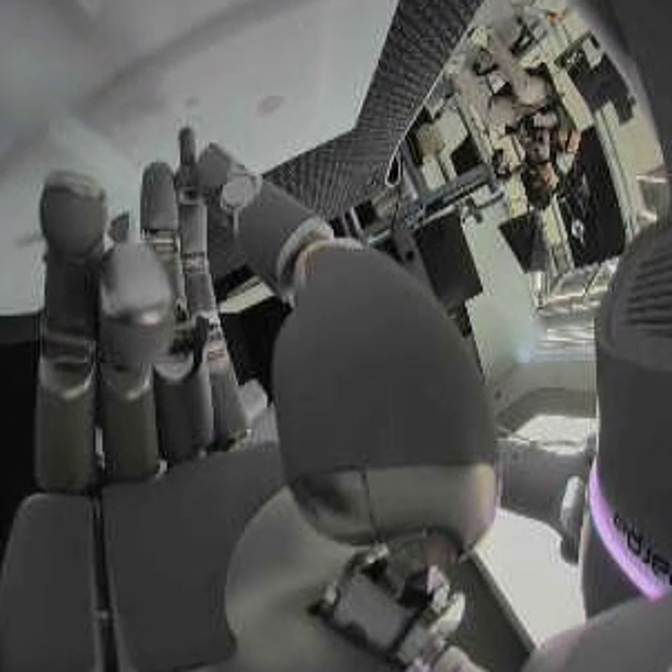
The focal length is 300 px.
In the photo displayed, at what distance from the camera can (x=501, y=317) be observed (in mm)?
3966

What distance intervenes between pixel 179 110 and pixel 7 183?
9.2 centimetres

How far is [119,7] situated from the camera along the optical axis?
0.168 feet

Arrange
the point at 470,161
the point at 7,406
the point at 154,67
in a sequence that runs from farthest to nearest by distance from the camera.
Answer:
the point at 470,161, the point at 7,406, the point at 154,67

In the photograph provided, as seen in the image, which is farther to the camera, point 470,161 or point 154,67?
point 470,161

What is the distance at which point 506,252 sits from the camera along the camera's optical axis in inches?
148.43

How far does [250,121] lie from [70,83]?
4.22 inches

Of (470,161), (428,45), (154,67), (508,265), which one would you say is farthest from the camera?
(508,265)

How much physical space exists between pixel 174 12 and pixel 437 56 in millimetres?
220

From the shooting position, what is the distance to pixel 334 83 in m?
0.164

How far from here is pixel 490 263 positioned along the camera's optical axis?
3833 mm

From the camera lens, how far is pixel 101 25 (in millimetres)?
52

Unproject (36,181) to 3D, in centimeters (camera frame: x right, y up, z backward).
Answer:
(-14.0, 5.5, -8.5)

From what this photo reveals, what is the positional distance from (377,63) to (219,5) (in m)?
0.123

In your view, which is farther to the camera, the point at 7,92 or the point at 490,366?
the point at 490,366

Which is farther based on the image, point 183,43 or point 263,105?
point 263,105

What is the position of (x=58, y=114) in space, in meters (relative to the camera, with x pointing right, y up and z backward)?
(-0.105, 0.067, -0.068)

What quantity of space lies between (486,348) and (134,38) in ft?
15.044

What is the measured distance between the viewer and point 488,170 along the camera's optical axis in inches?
46.66

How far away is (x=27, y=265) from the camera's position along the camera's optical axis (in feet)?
0.458

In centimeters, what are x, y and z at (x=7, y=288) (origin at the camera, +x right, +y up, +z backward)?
(-26.2, 1.9, -14.3)

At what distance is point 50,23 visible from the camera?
38 millimetres

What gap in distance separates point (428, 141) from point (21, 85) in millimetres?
1442
